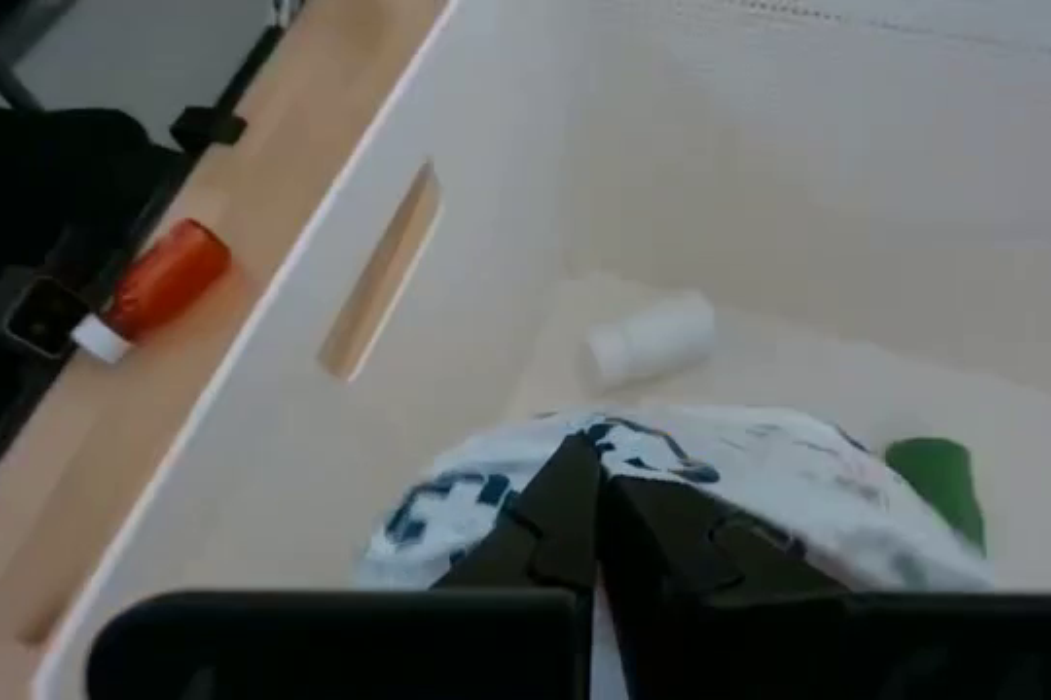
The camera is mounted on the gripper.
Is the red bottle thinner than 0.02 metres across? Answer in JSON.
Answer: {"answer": false}
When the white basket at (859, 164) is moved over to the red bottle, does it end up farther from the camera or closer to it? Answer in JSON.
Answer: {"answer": "farther"}
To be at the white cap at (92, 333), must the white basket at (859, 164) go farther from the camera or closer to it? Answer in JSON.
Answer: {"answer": "farther"}
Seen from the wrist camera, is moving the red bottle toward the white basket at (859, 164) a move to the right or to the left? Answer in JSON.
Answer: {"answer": "right"}
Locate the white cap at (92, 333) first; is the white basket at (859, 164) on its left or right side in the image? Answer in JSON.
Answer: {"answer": "right"}
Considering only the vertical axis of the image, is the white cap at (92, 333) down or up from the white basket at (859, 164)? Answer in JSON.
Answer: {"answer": "down"}
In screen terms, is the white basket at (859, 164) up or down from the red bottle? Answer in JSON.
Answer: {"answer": "up"}
